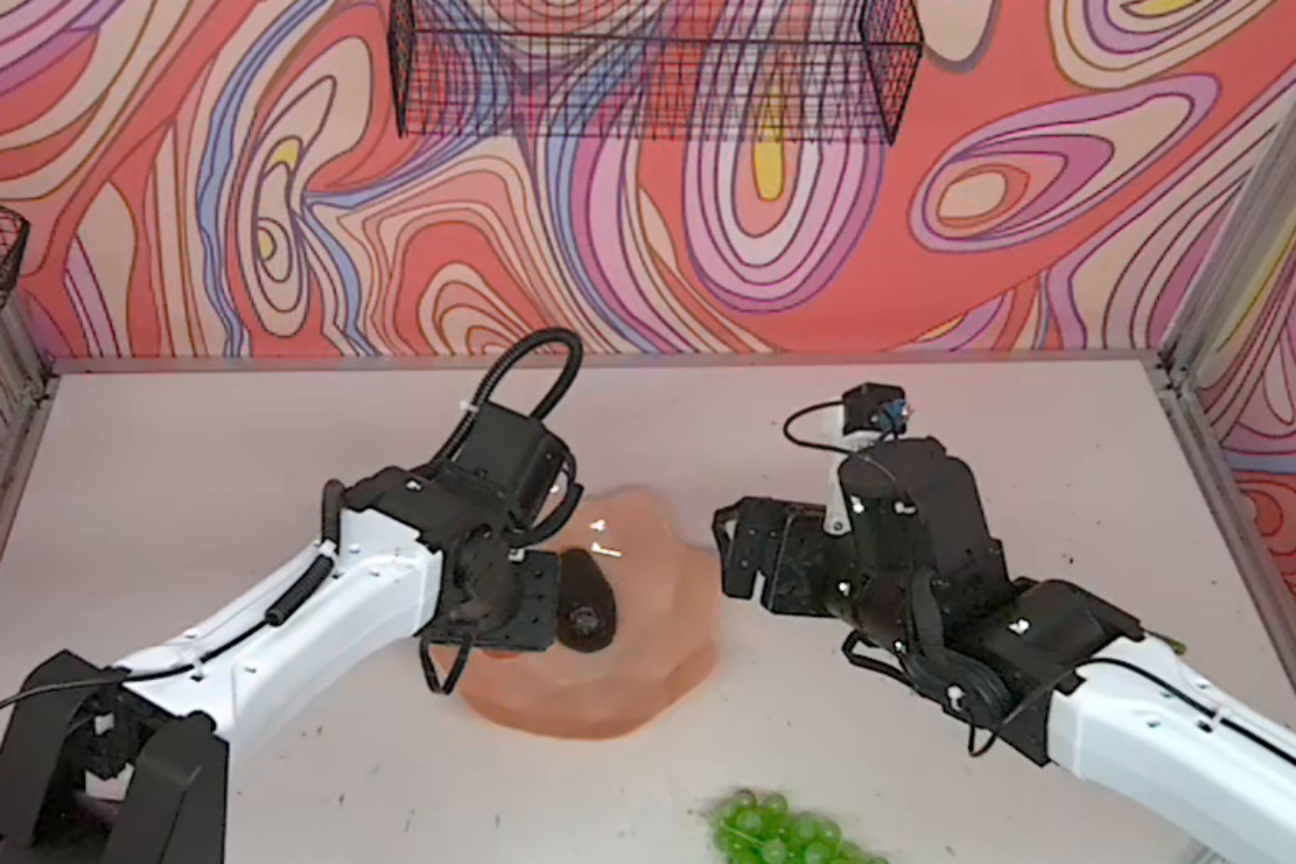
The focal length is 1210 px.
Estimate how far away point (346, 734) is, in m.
0.97
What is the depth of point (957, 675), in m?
0.59
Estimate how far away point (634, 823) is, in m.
0.92
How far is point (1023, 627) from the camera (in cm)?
59.6
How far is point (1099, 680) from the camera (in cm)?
56.0
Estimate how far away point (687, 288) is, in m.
1.23
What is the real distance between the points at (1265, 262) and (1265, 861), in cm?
84.8
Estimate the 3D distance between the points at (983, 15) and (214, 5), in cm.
63.7
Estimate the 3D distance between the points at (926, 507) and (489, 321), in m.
0.71
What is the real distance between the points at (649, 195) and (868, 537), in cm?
58.4
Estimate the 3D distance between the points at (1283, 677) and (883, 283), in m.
0.51
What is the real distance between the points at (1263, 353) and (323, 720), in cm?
94.5
